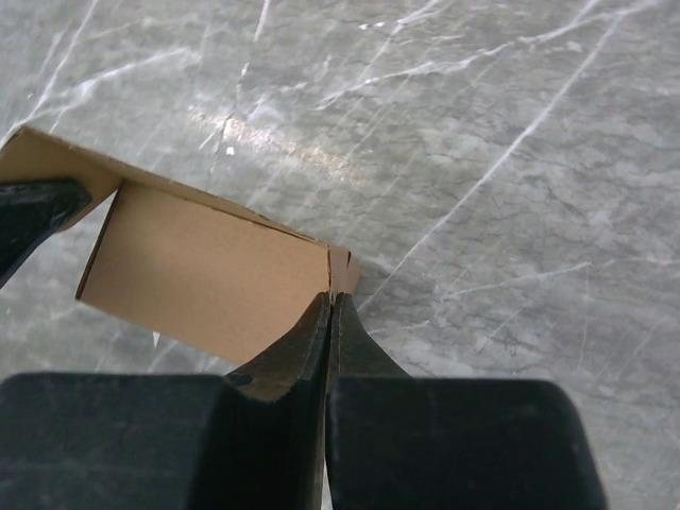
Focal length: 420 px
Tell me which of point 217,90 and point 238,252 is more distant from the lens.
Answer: That would be point 217,90.
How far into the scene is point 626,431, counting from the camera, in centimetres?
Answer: About 26.0 cm.
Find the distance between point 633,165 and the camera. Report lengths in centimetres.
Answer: It's about 25.2 cm away.
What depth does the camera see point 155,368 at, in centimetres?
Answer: 30.5 cm, roughly.
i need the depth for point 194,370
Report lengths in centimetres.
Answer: It's about 30.0 cm away.
